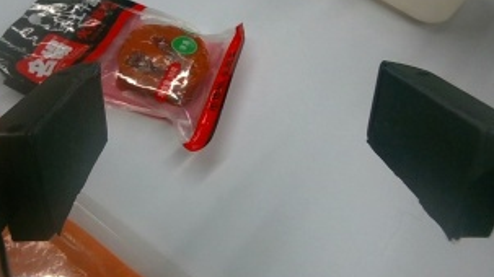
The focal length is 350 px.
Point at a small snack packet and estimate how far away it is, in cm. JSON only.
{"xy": [167, 64], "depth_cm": 22.2}
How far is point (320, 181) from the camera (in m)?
0.210
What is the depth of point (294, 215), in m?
0.195
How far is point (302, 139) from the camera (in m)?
0.227
